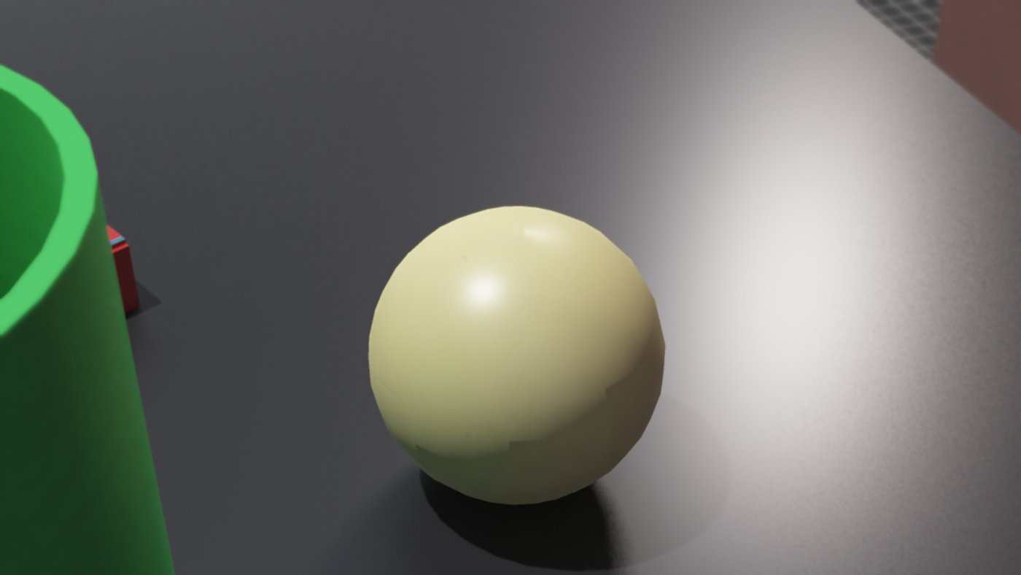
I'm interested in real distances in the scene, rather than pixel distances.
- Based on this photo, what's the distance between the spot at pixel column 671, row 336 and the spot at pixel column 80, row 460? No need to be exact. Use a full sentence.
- The segment joining the spot at pixel column 671, row 336 and the spot at pixel column 80, row 460 has a length of 6 inches.
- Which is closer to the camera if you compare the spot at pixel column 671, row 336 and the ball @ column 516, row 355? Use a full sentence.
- Of the spot at pixel column 671, row 336 and the ball @ column 516, row 355, the camera is closer to the ball @ column 516, row 355.
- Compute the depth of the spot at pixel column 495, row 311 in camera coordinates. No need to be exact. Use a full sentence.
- The depth of the spot at pixel column 495, row 311 is 8 inches.
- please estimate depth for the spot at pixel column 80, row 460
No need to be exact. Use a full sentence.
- The spot at pixel column 80, row 460 appears at a camera distance of 6 inches.
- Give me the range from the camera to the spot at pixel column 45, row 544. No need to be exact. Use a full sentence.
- The range from the camera to the spot at pixel column 45, row 544 is 5 inches.
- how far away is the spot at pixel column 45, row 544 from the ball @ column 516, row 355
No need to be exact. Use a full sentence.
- From the ball @ column 516, row 355 to the spot at pixel column 45, row 544 it is 3 inches.
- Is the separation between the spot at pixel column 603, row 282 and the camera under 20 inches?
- yes
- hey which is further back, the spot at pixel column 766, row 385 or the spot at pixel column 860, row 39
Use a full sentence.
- Comparing the spot at pixel column 860, row 39 and the spot at pixel column 766, row 385, the more distant object is the spot at pixel column 860, row 39.
